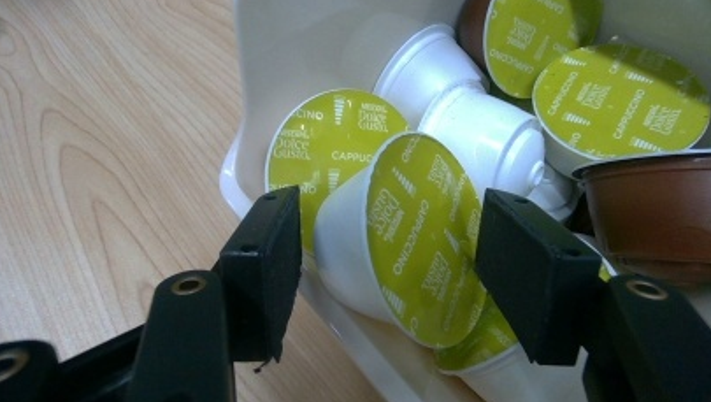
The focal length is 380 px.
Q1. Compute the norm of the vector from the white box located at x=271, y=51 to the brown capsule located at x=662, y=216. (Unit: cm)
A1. 11.3

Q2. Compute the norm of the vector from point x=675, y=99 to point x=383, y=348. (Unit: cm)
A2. 12.7

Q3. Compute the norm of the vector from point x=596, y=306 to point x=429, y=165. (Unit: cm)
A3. 4.3

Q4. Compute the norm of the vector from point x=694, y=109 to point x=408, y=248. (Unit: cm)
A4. 11.7

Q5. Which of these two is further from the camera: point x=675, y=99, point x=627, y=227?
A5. point x=675, y=99

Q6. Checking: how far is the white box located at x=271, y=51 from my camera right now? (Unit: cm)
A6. 10.4

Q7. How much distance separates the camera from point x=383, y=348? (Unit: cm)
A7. 9.9

